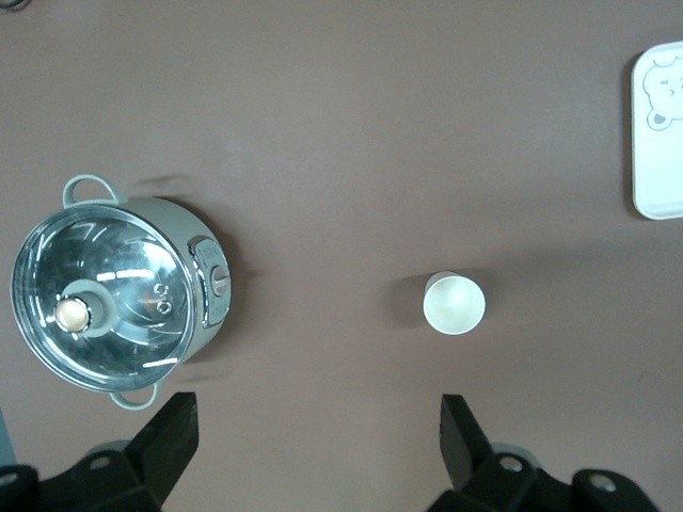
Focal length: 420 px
Q1. Distance between end-effector fingertips and the cup?
(A) 39.5 cm
(B) 83.8 cm
(C) 18.6 cm
A1. (A)

